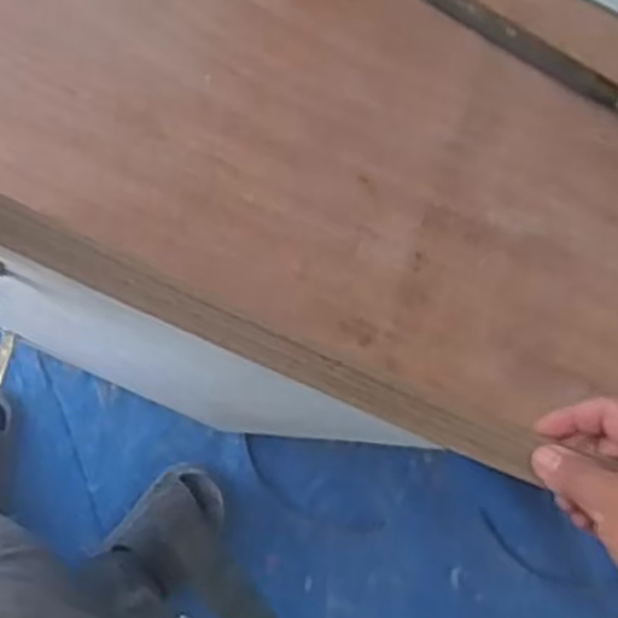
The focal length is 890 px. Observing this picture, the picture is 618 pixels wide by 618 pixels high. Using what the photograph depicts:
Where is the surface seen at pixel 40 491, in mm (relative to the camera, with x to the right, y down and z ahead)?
(-367, 251, 1178)

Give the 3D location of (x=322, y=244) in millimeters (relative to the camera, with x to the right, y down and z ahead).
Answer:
(9, -48, 667)

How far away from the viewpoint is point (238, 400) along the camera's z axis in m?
1.259

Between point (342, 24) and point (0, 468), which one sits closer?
point (342, 24)

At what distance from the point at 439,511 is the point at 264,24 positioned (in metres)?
0.872

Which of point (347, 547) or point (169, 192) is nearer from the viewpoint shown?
point (169, 192)

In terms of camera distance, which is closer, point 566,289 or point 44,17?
point 44,17

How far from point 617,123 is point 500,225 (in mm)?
126

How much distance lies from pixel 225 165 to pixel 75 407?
65.2 centimetres

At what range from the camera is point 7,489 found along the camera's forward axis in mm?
1158

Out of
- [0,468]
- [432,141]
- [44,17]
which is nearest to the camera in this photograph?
[44,17]

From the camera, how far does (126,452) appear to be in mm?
1220

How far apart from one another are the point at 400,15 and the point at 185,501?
2.445 feet

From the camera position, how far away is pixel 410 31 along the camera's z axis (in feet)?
2.271

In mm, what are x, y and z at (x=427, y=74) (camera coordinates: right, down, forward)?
(87, -176, 693)

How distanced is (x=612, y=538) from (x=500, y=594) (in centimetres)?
93.0

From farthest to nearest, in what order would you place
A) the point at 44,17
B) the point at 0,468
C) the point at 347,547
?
1. the point at 347,547
2. the point at 0,468
3. the point at 44,17

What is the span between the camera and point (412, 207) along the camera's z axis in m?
0.682

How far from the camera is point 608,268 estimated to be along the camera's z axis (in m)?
0.727

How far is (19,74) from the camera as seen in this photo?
61.7 centimetres

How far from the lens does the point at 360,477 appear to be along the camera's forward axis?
1.311 m

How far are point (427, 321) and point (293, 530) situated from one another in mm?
684

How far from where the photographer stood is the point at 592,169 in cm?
71.9
